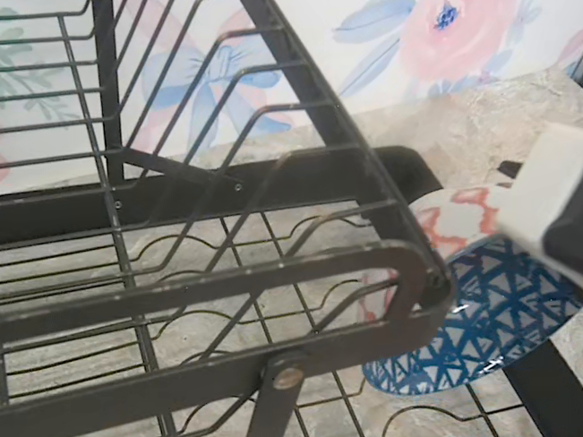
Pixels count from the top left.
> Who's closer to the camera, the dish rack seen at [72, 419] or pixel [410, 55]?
dish rack seen at [72, 419]
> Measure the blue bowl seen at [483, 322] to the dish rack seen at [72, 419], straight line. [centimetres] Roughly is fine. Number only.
19
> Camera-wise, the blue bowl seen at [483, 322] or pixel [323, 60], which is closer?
blue bowl seen at [483, 322]
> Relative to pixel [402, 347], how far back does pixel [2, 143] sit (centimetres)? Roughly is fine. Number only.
32
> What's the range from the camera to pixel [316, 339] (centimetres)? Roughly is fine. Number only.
16
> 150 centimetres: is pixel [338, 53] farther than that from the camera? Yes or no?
No
